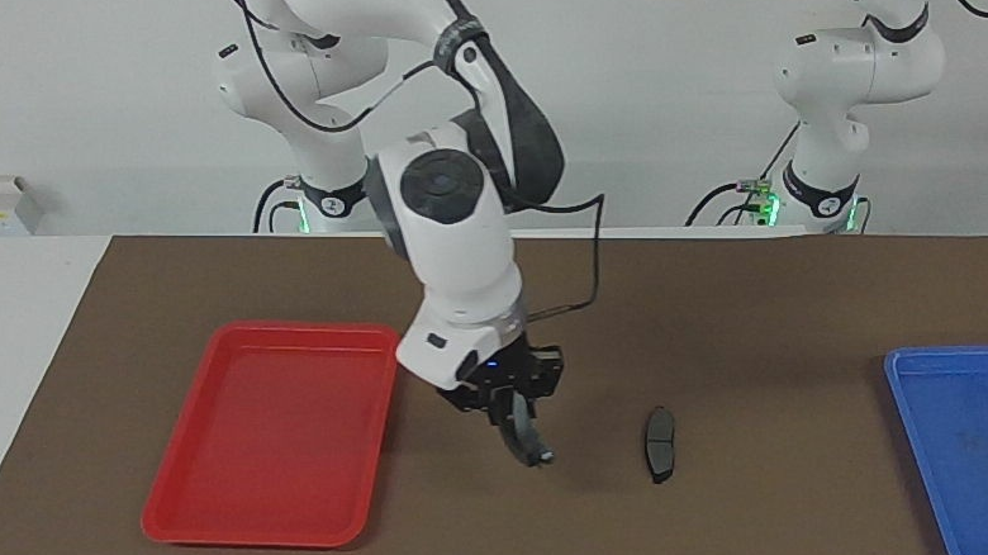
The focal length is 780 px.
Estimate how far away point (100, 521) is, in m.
0.943
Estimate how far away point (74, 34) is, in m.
1.568
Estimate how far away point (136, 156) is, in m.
1.816
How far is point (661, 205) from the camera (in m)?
2.018
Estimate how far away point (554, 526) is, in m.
0.951
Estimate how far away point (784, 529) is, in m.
0.957
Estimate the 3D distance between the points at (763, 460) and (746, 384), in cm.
12.2
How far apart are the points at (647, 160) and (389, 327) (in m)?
1.005
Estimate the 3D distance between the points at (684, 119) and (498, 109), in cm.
120.7
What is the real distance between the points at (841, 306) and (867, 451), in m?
0.253
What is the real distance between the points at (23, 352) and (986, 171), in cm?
205.8
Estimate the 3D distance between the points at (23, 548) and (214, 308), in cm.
39.7
